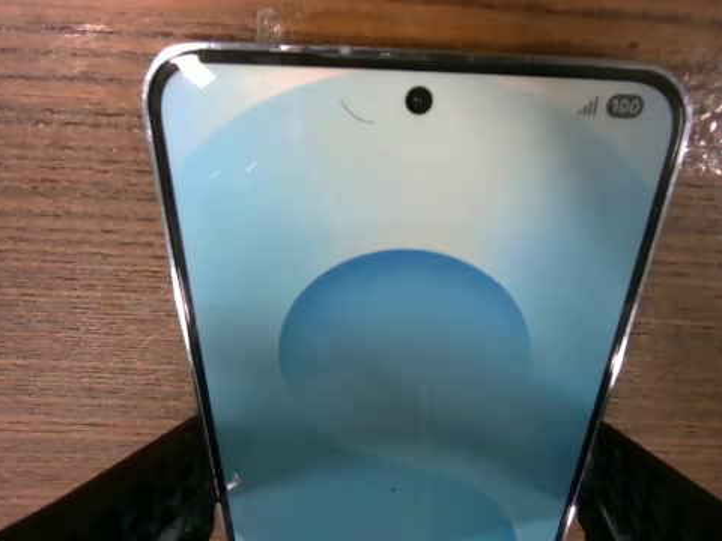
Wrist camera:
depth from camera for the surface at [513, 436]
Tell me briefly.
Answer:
Looks like 83 millimetres.
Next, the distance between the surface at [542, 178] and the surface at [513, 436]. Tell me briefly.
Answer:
The distance is about 46 millimetres.
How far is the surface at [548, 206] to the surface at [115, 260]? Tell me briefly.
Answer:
About 69 millimetres, straight-line.
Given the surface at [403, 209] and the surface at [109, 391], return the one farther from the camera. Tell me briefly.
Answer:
Looks like the surface at [109, 391].
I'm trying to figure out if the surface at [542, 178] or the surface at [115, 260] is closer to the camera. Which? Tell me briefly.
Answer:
It looks like the surface at [542, 178] is nearer.
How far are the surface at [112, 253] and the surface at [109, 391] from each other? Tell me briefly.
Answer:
Somewhere around 30 millimetres.
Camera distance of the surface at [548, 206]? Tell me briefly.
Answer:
Approximately 64 millimetres.
